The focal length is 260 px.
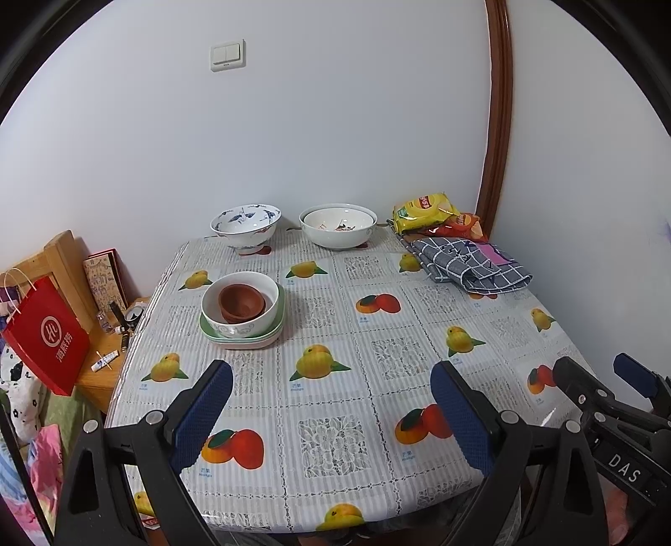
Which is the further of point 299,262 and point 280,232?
point 280,232

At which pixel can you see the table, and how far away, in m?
(335, 378), 0.353 m

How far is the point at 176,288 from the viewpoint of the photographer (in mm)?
507

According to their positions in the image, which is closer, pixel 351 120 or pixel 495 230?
pixel 351 120

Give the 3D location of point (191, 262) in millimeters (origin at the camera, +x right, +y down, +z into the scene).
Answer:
(-359, -77, 588)

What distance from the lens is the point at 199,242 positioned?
669mm

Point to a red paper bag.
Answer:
(44, 334)

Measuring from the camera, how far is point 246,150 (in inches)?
23.16

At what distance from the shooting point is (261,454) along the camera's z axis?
0.259 metres

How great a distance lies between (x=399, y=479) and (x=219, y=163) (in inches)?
30.41

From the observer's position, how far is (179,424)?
0.219 ft

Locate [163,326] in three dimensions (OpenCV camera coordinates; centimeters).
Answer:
(-32.1, 6.5, 41.7)

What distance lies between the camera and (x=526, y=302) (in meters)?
0.481

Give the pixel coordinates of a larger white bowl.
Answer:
(337,227)

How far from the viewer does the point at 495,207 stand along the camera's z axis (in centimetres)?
73.3

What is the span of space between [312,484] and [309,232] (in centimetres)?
50.7

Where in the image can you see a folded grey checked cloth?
(466,262)

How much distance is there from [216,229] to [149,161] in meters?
0.323

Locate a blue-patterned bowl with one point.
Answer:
(245, 227)

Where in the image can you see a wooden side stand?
(105, 378)

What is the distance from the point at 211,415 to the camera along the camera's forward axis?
8.9 centimetres

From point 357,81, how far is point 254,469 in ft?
2.727

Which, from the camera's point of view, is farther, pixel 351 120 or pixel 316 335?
pixel 351 120
